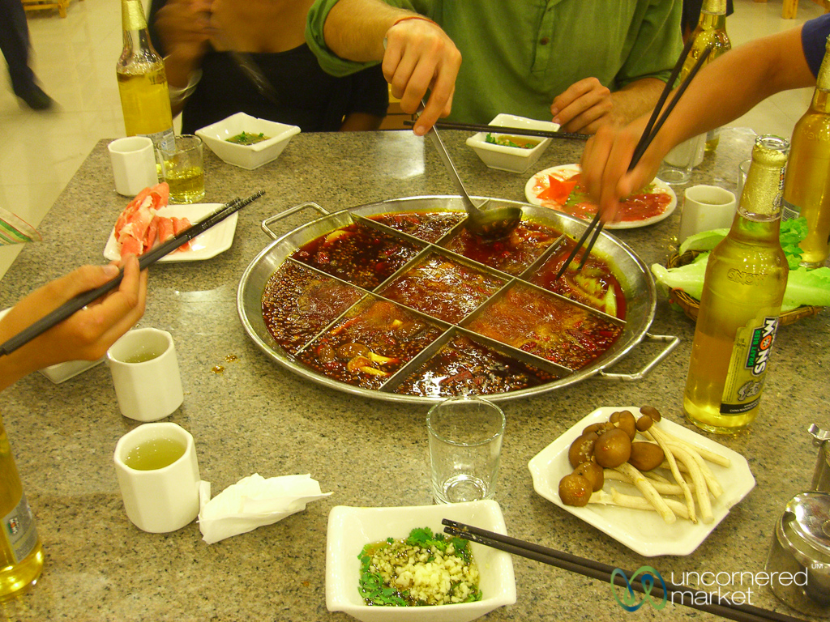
Given 2.2 m, is the divided hot pot pan near (442, 329) nearer the camera than that?
Options: Yes | No
Answer: Yes
Guess how far the spot at (618, 151) is from the lens.
Options: 0.902 m | 0.598 m
Answer: 0.902 m
What's the range from the camera to the beer bottle near (740, 303)?
Options: 0.775 m | 1.447 m
Answer: 0.775 m
How far is the plate of mushroom near (643, 479) from me, looking through this camera?
Options: 0.759 m | 1.584 m
Answer: 0.759 m
